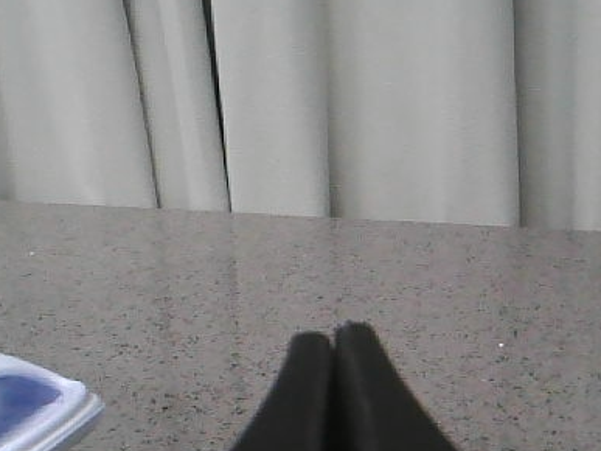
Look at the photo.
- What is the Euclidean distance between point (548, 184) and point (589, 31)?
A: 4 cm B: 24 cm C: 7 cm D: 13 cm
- D
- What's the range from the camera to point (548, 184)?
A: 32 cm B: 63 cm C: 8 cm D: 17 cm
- B
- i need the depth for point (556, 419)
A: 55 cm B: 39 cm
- B
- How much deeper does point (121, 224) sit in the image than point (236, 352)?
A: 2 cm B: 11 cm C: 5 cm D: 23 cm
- D
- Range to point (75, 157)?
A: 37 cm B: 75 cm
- B
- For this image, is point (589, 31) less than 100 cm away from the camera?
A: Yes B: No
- A
